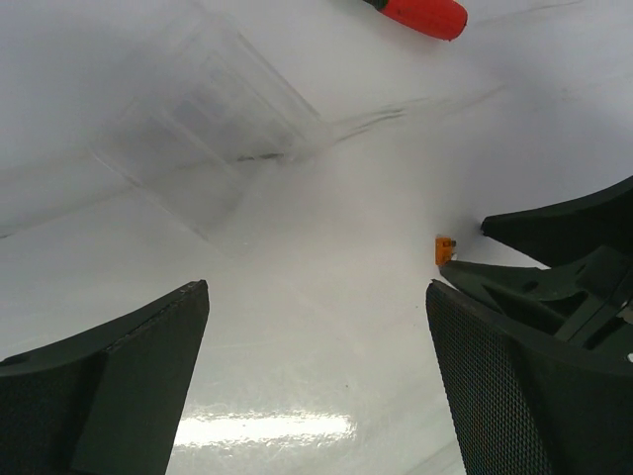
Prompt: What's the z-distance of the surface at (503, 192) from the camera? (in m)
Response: approximately 0.294 m

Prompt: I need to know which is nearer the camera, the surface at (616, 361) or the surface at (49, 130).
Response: the surface at (616, 361)

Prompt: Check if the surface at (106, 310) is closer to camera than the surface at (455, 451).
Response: yes

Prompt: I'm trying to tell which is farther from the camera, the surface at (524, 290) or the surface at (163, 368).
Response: the surface at (524, 290)

